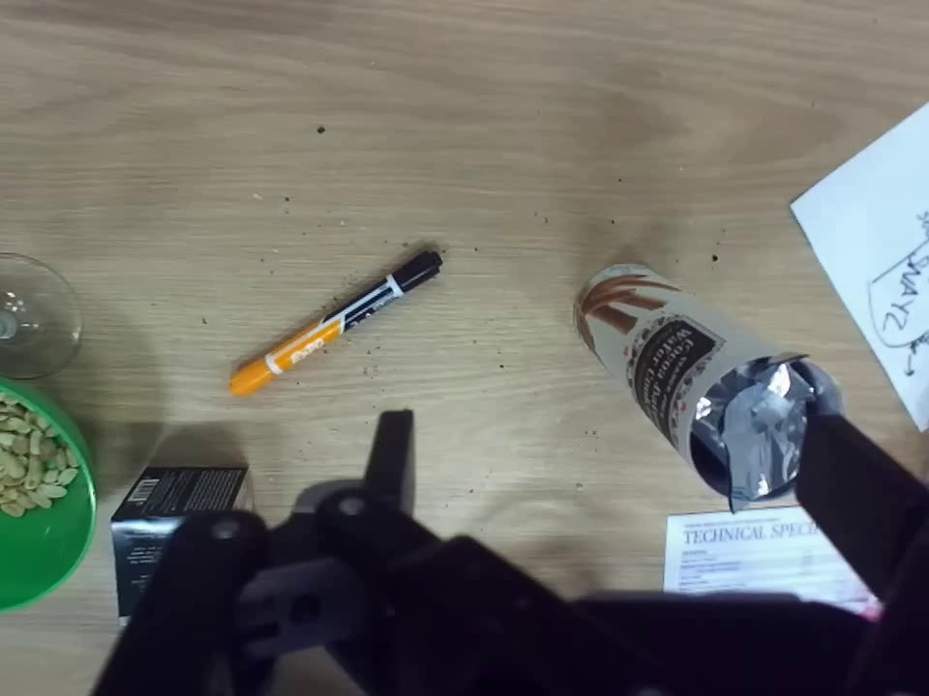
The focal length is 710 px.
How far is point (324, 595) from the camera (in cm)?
11.4
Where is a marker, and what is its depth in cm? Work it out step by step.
Position in the image: (258, 373)
Edges: (230, 391), (439, 256)
Apparent span = sqrt((439 - 230)^2 + (391 - 256)^2) = 249 px
Actual span: about 15.8 cm
Distance from the camera = focal length * actual span / apparent span = 710 * 15.8 / 249 = 45.1 cm
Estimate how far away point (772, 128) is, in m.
0.45
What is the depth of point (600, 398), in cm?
49.3
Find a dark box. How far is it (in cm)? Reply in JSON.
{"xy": [176, 491], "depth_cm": 44.6}
